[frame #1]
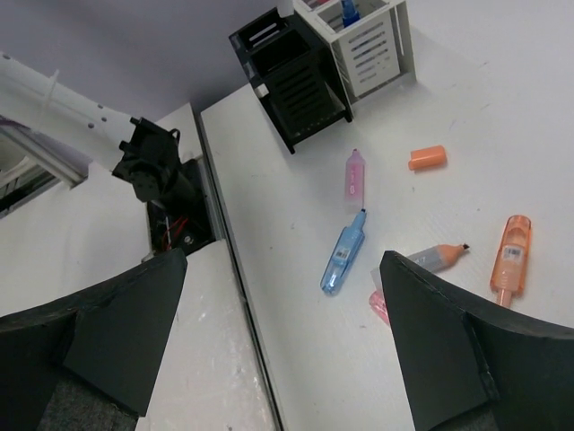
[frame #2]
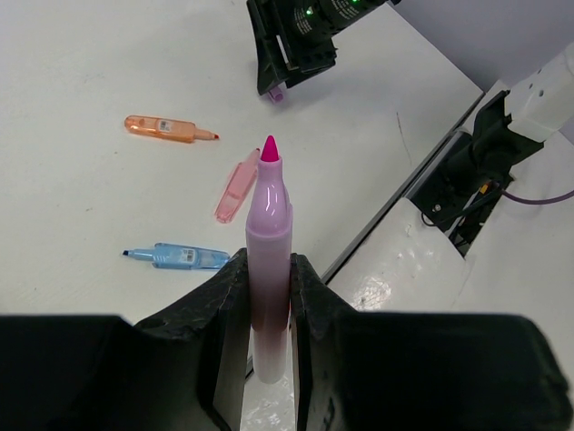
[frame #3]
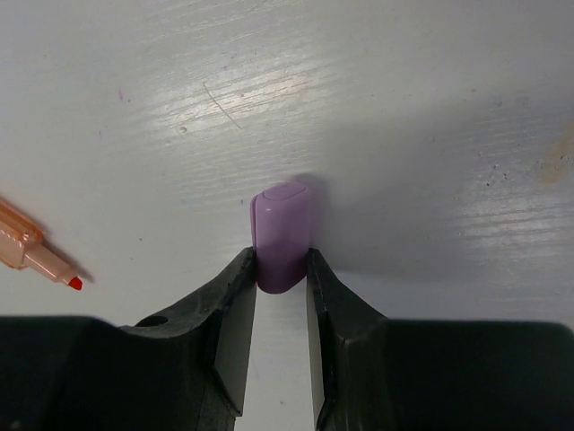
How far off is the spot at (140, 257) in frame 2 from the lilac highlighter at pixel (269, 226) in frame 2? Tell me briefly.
Roughly 0.318 metres.

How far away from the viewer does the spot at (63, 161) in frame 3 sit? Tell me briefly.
0.162 metres from the camera.

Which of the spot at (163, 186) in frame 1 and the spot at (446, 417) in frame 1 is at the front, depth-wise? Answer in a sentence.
The spot at (446, 417) in frame 1 is closer to the camera.

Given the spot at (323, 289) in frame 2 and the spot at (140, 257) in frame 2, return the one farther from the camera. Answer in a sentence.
The farther one is the spot at (140, 257) in frame 2.

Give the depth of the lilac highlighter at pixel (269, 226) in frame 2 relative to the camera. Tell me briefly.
Roughly 0.107 metres.

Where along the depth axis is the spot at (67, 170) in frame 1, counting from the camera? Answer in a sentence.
The camera is 0.748 metres from the spot at (67, 170) in frame 1.

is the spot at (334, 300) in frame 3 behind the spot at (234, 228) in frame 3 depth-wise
no

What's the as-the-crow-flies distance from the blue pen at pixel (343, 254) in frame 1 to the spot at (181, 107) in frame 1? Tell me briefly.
Around 0.543 metres, point to point.

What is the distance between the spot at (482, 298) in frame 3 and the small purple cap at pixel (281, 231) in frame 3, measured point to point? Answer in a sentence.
I get 0.084 metres.

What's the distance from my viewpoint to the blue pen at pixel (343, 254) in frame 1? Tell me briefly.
0.404 metres from the camera.

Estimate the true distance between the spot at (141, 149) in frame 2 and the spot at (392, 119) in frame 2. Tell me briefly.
approx 0.388 metres

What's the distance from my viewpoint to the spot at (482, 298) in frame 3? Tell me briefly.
Maybe 0.139 metres.

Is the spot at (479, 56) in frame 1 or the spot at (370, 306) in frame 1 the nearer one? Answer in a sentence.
The spot at (370, 306) in frame 1 is nearer.

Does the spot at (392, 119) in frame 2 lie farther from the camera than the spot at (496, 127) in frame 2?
yes

